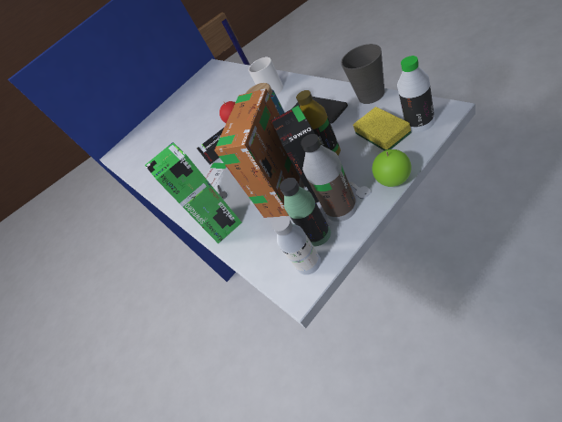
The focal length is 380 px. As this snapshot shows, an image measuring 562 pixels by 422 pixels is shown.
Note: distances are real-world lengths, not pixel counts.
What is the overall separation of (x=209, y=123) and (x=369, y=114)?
0.52 m

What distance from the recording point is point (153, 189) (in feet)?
3.44

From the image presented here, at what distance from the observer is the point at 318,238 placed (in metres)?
0.69

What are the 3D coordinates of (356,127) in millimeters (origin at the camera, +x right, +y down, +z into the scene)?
(165, -183, 822)

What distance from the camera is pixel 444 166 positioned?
181.6cm

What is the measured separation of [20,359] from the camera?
2.20 m

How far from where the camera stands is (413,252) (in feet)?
5.27

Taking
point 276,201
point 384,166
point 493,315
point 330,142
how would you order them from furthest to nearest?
point 493,315 > point 330,142 > point 276,201 > point 384,166

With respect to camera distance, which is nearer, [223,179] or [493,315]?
[223,179]

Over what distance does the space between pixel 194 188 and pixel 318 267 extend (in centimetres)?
27.6

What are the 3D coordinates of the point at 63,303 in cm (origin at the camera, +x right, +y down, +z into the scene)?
(-135.7, 57.9, 235.2)

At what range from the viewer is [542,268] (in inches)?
53.69

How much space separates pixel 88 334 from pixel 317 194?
77.03 inches

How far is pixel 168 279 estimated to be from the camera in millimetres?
2108

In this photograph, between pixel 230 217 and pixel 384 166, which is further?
pixel 230 217

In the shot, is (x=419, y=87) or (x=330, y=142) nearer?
(x=419, y=87)

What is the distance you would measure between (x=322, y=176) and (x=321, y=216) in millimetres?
82

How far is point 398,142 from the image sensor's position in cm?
77.6

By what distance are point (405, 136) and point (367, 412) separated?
101.3cm

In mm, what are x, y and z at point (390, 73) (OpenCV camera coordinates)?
(708, -891, 2433)

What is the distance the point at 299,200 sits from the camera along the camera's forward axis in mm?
621

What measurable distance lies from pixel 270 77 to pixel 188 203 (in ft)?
1.66

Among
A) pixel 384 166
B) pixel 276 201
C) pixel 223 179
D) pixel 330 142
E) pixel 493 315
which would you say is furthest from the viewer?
pixel 493 315
